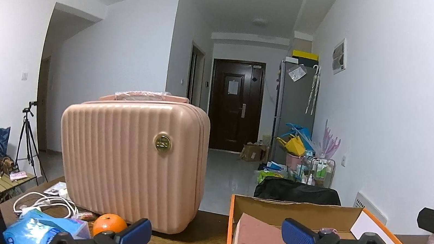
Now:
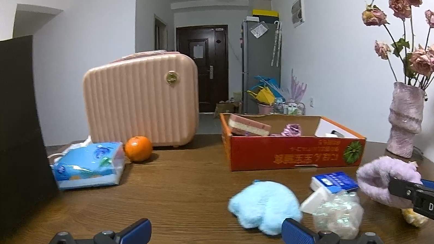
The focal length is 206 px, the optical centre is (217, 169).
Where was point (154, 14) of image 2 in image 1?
[192, 41]
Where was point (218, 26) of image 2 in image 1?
[256, 63]
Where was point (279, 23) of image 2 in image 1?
[319, 67]
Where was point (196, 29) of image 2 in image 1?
[234, 63]
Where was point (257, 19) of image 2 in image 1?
[296, 60]
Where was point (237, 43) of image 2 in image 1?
[273, 84]
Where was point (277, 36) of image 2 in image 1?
[314, 82]
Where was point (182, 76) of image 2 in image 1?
[177, 143]
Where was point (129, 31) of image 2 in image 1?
[163, 54]
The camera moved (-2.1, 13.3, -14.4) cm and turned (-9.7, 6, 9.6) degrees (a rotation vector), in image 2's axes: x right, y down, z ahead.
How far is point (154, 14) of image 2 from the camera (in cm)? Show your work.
Match in image 1: (192, 41)
Lens distortion: too large to triangulate
Estimated depth ≈ 258.6 cm
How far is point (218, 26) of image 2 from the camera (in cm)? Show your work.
Match in image 1: (256, 63)
Lens distortion: too large to triangulate
Estimated depth ≈ 380.3 cm
